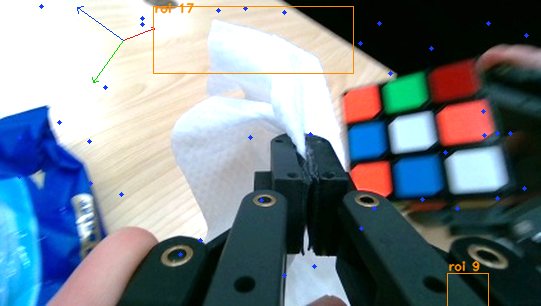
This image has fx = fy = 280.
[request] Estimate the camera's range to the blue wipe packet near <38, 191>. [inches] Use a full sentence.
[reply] The estimated depth of the blue wipe packet near <38, 191> from the camera is 5.9 inches.
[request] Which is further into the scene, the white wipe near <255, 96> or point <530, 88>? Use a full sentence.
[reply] Comparing how far the white wipe near <255, 96> and point <530, 88> are from the camera, the farther is point <530, 88>.
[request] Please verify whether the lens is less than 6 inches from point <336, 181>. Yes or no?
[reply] yes
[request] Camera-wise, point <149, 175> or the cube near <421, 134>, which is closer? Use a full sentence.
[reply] Between point <149, 175> and the cube near <421, 134>, the one more in the foreground is the cube near <421, 134>.
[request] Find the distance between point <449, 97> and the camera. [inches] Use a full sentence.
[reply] The camera sees point <449, 97> at a depth of 5.6 inches.
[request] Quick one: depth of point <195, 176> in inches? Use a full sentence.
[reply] The distance between the camera and point <195, 176> comes out to 5.9 inches.
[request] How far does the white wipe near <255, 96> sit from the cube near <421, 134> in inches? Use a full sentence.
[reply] As the crow flies, the cube near <421, 134> to the white wipe near <255, 96> is 3.5 inches.
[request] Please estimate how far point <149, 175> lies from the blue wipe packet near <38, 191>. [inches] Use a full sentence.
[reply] From point <149, 175> to the blue wipe packet near <38, 191> it is 2.9 inches.
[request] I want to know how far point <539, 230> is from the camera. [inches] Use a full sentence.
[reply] The camera is separated from point <539, 230> by 5.3 inches.
